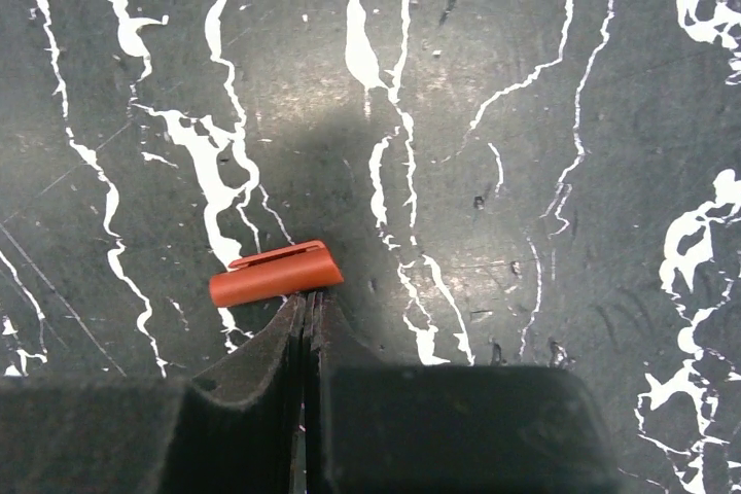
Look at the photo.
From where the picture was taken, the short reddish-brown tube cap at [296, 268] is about 139 millimeters away.
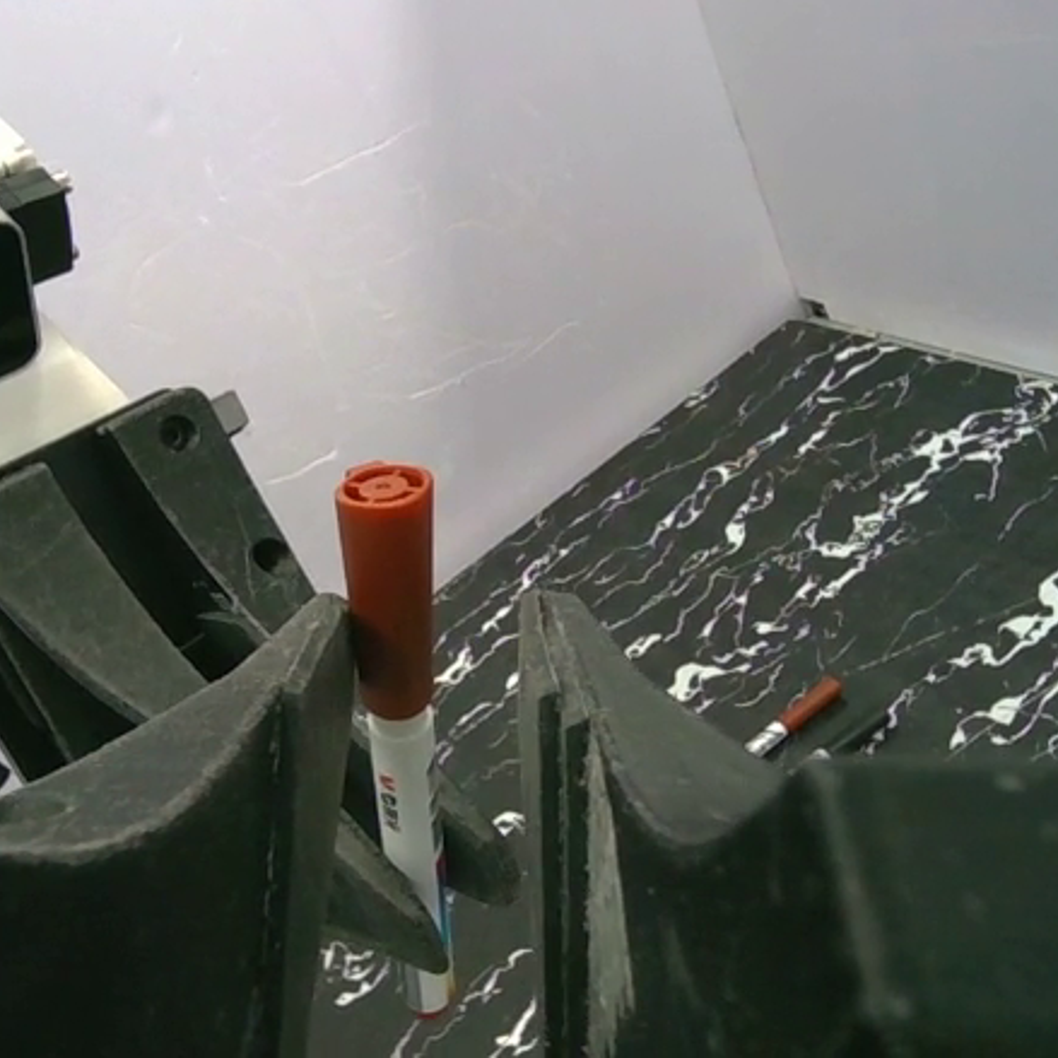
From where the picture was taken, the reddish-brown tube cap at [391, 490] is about 131 millimeters away.
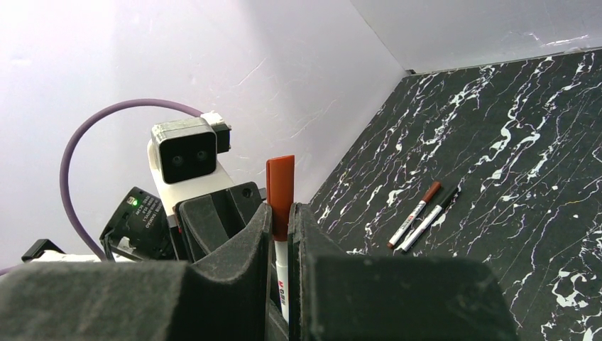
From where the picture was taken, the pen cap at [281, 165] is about 141 millimeters away.
